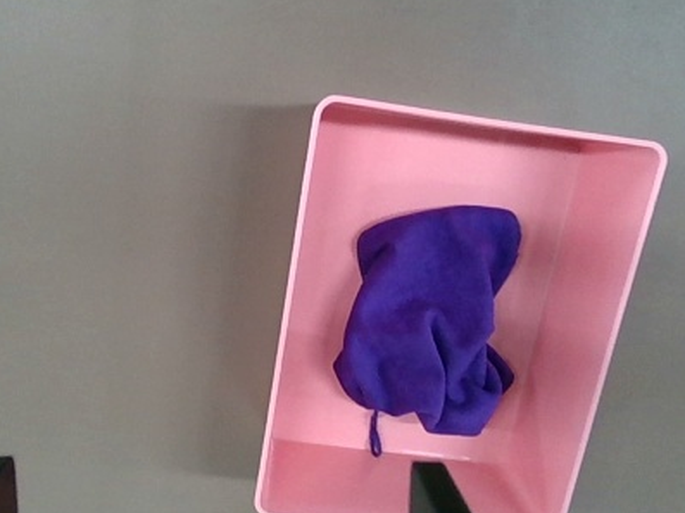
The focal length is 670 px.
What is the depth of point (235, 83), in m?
0.53
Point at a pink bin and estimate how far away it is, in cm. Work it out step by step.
Pixel: (580, 190)
Endpoints: (284, 303), (610, 352)
Size in pixels = √((610 - 284)² + (352 - 303)²) = 330 px
True size ≈ 25.4 cm
Distance from the camera = focal length · true size / size in pixels = 670 · 25.4 / 330 = 51.6 cm
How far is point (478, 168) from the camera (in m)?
0.55
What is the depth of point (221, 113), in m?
0.54
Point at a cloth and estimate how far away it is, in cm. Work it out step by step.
Pixel: (420, 358)
Endpoints: (421, 422), (431, 210)
Size in pixels = √((431 - 421)² + (422 - 210)²) = 212 px
True size ≈ 17.6 cm
Distance from the camera = focal length · true size / size in pixels = 670 · 17.6 / 212 = 55.6 cm
